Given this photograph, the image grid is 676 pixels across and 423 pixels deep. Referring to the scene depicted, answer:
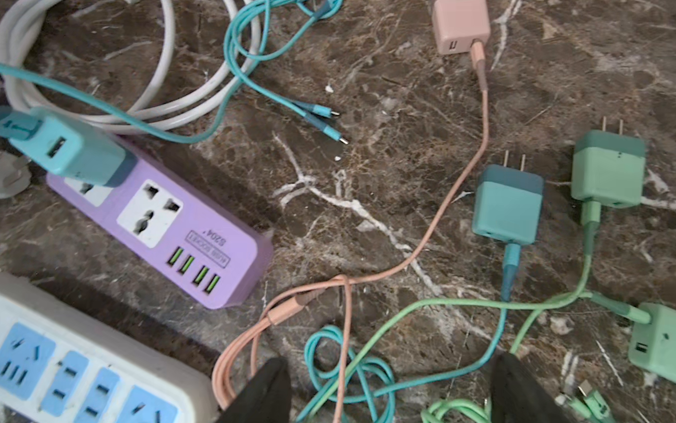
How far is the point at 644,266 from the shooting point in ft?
0.722

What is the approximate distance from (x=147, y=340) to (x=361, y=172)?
19.0 centimetres

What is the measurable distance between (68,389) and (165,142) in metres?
0.164

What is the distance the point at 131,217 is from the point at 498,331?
25.8 cm

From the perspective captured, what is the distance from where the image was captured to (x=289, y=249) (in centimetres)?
26.5

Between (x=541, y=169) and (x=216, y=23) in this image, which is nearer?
(x=541, y=169)

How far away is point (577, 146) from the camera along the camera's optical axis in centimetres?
22.9

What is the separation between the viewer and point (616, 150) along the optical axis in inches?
8.19

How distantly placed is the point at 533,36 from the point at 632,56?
3.30 inches

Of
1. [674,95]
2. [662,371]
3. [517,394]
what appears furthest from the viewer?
[674,95]

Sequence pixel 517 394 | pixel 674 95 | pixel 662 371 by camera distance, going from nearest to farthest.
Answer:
pixel 517 394 < pixel 662 371 < pixel 674 95

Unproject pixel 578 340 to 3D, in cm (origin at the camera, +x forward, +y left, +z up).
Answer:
(22.3, -17.1, -8.6)

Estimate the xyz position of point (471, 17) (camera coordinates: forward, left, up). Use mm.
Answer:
(240, -104, 142)

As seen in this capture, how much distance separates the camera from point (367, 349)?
0.738ft

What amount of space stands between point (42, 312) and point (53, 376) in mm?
40

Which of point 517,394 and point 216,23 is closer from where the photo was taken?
point 517,394

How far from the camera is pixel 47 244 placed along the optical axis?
0.298 m

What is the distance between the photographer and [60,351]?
0.253m

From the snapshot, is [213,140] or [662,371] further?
[213,140]

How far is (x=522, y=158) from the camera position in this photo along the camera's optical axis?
0.244 m

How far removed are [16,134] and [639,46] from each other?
0.438 metres

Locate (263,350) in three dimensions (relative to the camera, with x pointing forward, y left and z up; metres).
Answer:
(0.260, 0.050, -0.091)

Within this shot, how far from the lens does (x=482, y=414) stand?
0.642 ft
